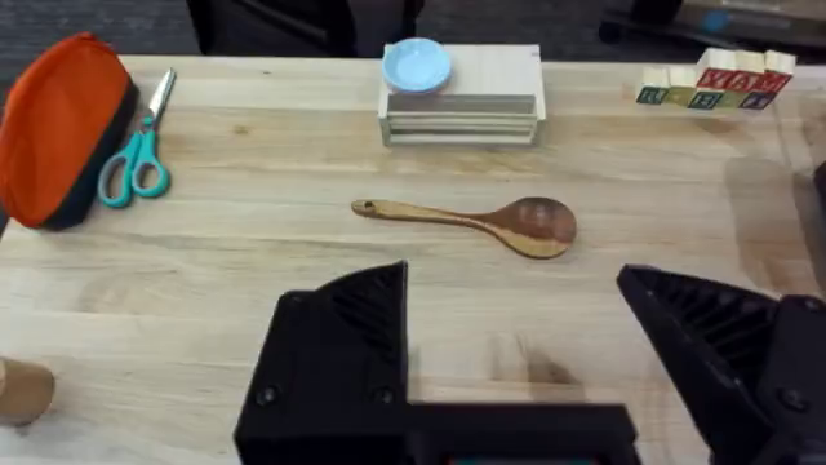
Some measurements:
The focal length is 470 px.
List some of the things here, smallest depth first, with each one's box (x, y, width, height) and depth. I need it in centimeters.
wooden spoon: [351, 198, 226, 60], 49.8 cm
wooden letter block: [752, 50, 44, 44], 51.8 cm
wooden letter block: [727, 50, 38, 43], 52.0 cm
wooden letter block: [694, 48, 43, 42], 52.2 cm
white wooden box: [378, 45, 168, 100], 52.9 cm
orange pouch: [0, 32, 138, 198], 53.3 cm
light blue bowl: [382, 37, 68, 56], 53.6 cm
wooden letter block: [740, 92, 37, 18], 55.3 cm
wooden letter block: [636, 67, 34, 38], 55.5 cm
wooden letter block: [715, 90, 34, 18], 55.6 cm
wooden letter block: [688, 89, 36, 21], 55.6 cm
wooden letter block: [665, 66, 32, 41], 55.6 cm
teal scissors: [98, 68, 78, 140], 56.3 cm

